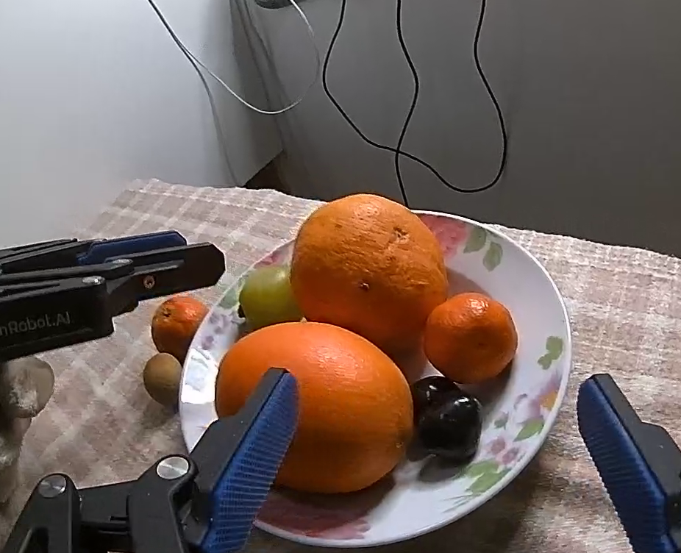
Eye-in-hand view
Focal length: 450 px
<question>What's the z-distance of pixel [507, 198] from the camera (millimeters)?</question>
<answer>Roughly 577 mm from the viewpoint.</answer>
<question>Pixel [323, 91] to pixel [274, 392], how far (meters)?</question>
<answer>I'd say 0.58 m.</answer>
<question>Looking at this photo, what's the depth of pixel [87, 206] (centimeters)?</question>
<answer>50 cm, roughly.</answer>
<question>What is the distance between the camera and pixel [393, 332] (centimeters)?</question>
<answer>Close to 19 cm.</answer>
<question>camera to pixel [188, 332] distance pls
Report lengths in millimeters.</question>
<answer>Approximately 248 mm.</answer>
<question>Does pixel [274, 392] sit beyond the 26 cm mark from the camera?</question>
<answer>no</answer>
